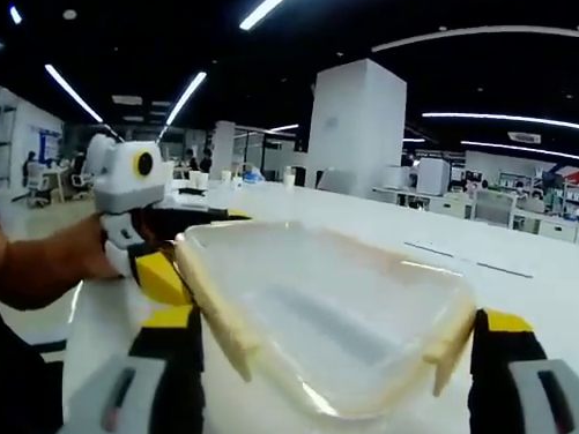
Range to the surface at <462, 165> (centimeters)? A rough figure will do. Its depth is about 482 centimeters.
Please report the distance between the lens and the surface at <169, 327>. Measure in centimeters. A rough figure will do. Close to 9 centimeters.
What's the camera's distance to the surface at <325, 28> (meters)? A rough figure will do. The depth is 2.32 meters.
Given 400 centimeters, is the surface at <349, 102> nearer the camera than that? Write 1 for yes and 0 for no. 1
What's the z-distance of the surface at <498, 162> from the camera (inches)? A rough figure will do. Around 167 inches.
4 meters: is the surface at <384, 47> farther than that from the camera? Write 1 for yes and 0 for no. 0
